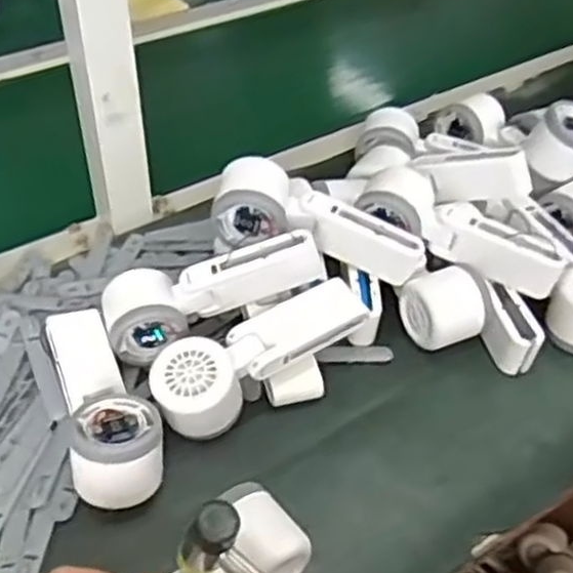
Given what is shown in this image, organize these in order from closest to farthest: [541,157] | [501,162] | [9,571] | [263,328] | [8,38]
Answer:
[9,571] → [263,328] → [501,162] → [541,157] → [8,38]

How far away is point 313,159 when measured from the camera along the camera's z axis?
0.833 meters

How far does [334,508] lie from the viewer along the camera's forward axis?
1.713 feet

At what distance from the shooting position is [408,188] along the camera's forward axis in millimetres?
640

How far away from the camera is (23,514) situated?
19.95 inches

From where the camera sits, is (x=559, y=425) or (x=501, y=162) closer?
(x=559, y=425)

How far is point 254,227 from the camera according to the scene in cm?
62.0

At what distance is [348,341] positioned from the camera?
2.069ft

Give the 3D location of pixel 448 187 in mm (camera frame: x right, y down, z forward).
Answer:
(144, -88, 705)

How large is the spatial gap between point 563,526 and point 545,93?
1.884ft

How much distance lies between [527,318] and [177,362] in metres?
0.273

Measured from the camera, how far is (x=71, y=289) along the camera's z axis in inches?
25.30

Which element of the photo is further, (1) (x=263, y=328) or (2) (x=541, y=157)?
(2) (x=541, y=157)

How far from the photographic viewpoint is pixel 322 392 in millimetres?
584

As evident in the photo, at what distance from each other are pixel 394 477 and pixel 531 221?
28.4 centimetres

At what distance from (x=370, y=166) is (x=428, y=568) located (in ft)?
1.260

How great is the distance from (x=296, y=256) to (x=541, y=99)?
0.498m

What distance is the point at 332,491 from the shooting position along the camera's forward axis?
53.4cm

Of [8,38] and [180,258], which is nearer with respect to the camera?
[180,258]

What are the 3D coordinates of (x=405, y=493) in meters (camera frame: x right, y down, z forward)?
(0.081, 0.141, 0.535)

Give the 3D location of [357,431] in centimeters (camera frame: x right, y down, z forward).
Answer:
(5.1, 10.5, 56.9)

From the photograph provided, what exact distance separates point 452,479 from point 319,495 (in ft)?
0.312

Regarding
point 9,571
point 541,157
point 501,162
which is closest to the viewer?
point 9,571
